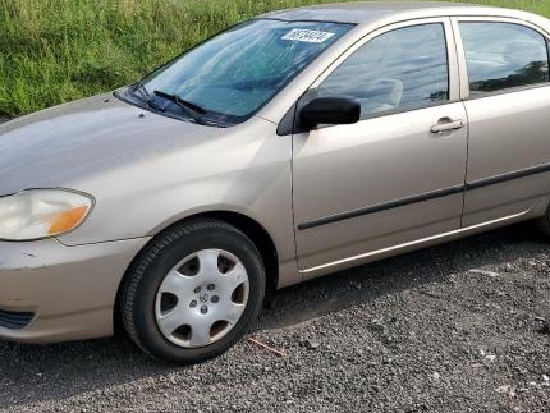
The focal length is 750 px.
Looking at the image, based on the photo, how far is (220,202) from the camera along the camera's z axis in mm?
3370

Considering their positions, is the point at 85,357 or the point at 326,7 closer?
the point at 85,357

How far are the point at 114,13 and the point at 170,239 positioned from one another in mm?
7205

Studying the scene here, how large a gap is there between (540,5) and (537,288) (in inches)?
354

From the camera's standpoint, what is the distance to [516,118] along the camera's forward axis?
4.32m

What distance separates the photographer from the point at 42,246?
312 centimetres

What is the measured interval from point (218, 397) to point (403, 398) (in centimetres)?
79

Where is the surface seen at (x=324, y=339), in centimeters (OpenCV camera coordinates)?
(24, 66, 373)

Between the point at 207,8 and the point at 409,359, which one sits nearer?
the point at 409,359

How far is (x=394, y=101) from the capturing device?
3962 mm

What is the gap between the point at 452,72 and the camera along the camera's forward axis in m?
4.16

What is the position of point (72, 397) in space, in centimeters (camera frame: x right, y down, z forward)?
(-86, 81, 326)

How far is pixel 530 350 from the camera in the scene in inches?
142

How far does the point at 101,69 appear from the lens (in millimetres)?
9024

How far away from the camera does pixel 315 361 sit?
3.53 metres

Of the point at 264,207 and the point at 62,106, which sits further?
the point at 62,106

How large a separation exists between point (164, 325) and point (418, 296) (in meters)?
1.54

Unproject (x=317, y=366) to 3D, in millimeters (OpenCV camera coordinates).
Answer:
(198, 736, 3481)

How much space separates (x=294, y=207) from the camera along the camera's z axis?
361 cm

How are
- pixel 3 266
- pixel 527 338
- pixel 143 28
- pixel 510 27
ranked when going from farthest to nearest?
1. pixel 143 28
2. pixel 510 27
3. pixel 527 338
4. pixel 3 266

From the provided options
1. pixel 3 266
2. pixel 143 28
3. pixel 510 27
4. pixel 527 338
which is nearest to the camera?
pixel 3 266

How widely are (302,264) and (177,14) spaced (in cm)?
698

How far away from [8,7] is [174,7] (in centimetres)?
210
